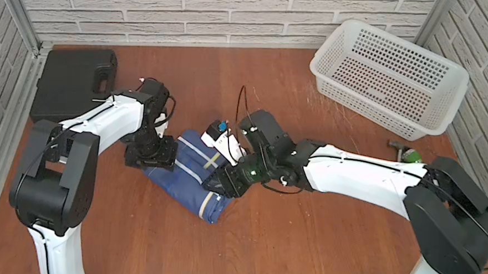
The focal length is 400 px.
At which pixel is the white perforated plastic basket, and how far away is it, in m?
(407, 90), 1.120 m
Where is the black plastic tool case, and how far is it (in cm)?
(70, 78), 107.1 cm
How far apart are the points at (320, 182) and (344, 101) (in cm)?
47.6
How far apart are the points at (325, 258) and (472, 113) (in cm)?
54.7
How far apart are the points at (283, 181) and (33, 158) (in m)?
0.386
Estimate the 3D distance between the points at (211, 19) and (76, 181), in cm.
77.2
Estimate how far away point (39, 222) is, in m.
0.553
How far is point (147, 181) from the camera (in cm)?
95.1
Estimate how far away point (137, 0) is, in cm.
114.7
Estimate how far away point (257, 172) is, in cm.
75.4
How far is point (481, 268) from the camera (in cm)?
46.3
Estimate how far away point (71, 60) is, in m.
1.117
